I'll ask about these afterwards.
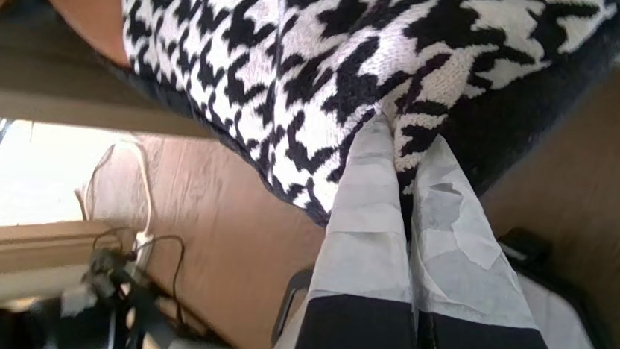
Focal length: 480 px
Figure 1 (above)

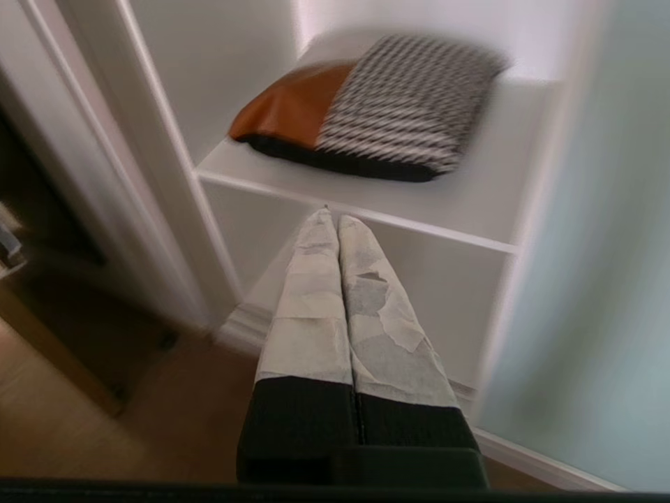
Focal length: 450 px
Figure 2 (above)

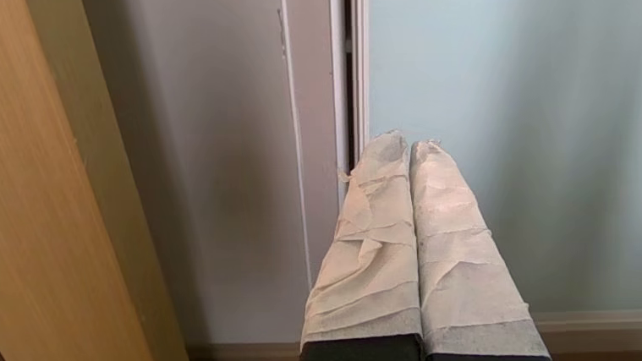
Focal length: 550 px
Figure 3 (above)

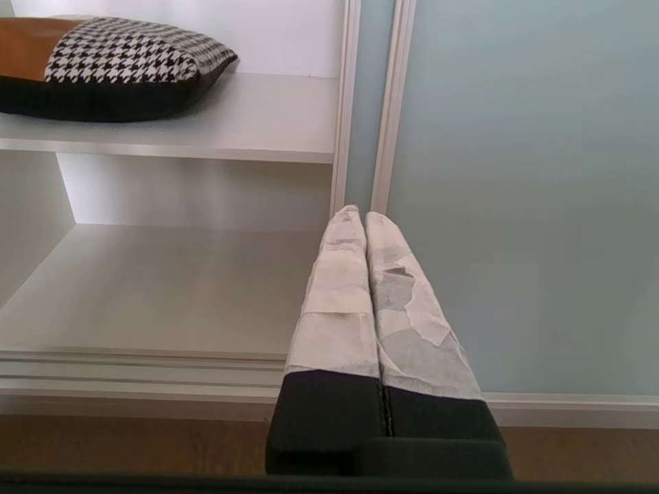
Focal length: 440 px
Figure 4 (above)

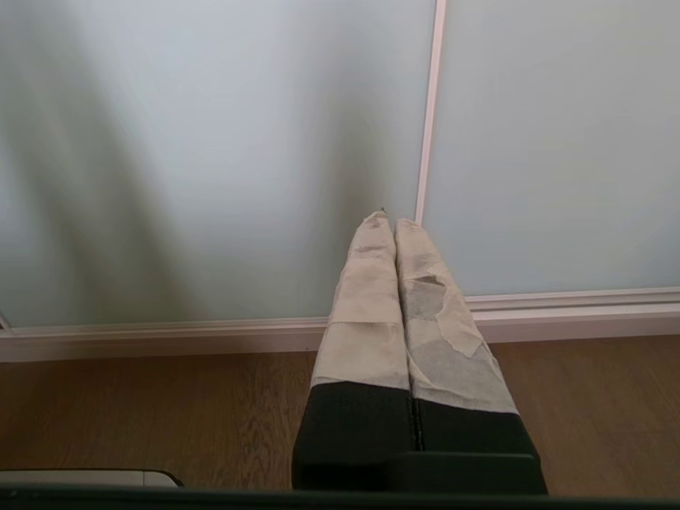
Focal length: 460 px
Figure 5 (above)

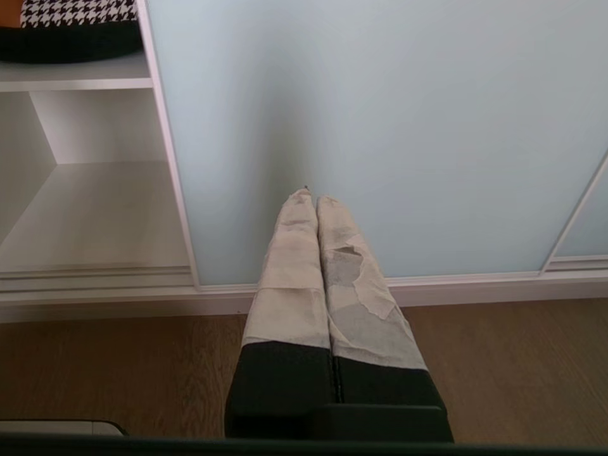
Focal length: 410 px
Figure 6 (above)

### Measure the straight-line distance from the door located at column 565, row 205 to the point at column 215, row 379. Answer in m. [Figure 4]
0.65

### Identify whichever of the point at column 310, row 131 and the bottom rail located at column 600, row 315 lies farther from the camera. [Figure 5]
bottom rail located at column 600, row 315

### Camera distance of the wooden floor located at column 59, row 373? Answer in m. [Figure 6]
0.80

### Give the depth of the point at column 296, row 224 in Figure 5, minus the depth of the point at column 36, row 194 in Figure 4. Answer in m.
-0.28

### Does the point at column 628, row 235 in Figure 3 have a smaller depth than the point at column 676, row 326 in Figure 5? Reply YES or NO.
YES

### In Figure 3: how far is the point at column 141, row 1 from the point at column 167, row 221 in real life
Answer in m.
0.27

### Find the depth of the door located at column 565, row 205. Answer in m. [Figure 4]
0.60

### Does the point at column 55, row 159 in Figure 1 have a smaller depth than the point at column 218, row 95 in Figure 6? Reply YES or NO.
NO

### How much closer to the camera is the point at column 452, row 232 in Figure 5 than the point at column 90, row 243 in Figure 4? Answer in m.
0.36

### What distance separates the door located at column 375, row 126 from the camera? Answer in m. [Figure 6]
0.67

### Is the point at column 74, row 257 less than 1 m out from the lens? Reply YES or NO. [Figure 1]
NO

